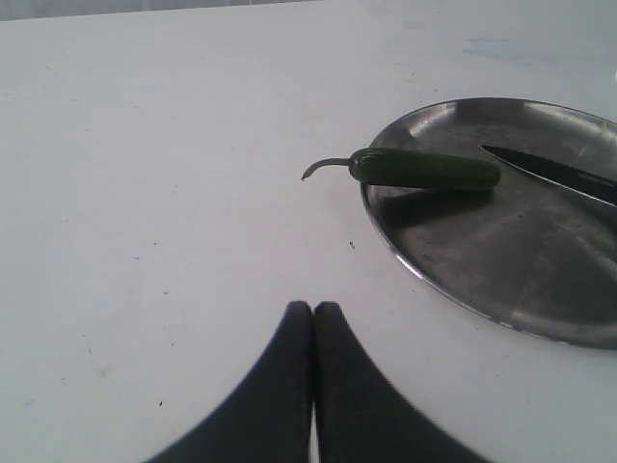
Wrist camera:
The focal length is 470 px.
Tell me how far the end effector's fingertips are from the plate at pixel (501,261). Report lengths in centimeters. No need to be exact.
21 cm
How much approach distance remains between the fingertips and the vegetable at pixel (424,171)? Report lengths in centimeters. No need to be exact.
21 cm
Relative to my gripper, is the vegetable at pixel (424,171) on the left or the right?
right
